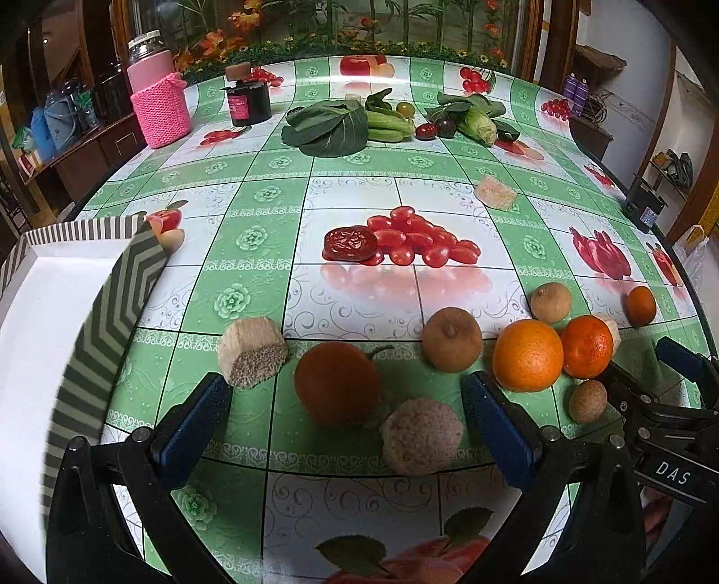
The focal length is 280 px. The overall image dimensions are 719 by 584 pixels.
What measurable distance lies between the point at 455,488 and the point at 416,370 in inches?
2.19

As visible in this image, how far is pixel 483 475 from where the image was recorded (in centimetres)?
8.6

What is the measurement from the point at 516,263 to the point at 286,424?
0.161 m

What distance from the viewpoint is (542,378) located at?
0.088 metres

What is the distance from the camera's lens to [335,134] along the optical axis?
231 mm

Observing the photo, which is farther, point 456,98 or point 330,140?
point 456,98

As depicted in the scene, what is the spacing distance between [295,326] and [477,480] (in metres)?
0.108

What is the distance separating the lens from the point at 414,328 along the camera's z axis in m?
0.128

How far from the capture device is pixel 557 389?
105 millimetres

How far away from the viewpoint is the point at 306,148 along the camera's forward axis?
9.29 inches

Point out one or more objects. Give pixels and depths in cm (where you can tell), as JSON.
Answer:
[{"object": "dark orange fruit", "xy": [337, 382], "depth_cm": 8.7}, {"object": "small brown fruit", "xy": [587, 401]}, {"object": "pale rough ball", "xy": [423, 436], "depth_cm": 8.1}, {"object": "dark jar", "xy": [248, 101], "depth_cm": 27.4}, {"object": "small orange", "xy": [641, 306]}, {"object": "pink-sleeved bottle", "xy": [159, 103], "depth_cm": 24.2}]

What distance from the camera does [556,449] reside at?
5.2 centimetres

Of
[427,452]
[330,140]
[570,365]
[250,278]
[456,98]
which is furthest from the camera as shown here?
[456,98]

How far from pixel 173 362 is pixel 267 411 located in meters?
0.057

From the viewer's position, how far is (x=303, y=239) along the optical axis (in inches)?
6.45

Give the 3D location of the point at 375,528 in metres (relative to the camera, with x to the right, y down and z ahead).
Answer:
(0.011, 0.087, 0.076)

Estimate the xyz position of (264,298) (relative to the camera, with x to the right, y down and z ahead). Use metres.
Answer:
(-0.042, 0.002, 0.139)

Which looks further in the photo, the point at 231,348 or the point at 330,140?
the point at 330,140
